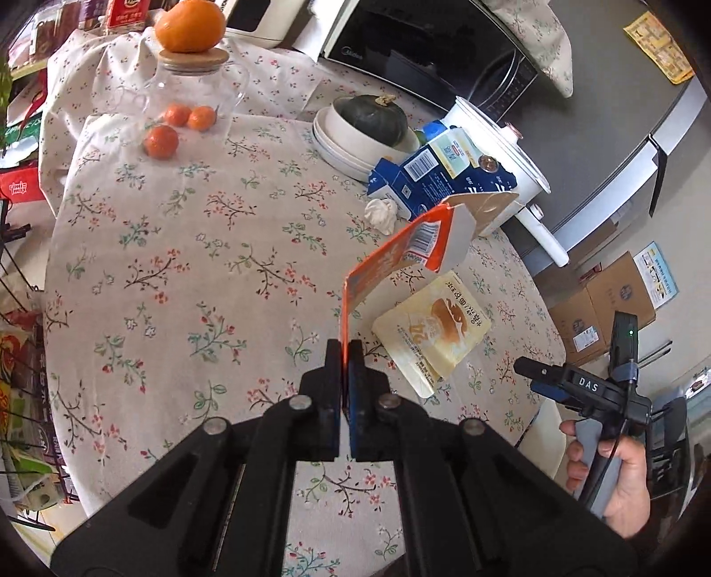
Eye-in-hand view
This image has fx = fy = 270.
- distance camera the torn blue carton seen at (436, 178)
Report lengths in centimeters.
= 36.5
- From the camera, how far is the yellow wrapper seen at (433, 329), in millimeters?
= 275
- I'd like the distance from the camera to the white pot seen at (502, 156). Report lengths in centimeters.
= 32.4
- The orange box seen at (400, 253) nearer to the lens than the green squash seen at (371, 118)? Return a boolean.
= true
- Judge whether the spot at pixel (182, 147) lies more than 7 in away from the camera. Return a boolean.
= true
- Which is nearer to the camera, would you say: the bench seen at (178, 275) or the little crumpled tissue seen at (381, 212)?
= bench
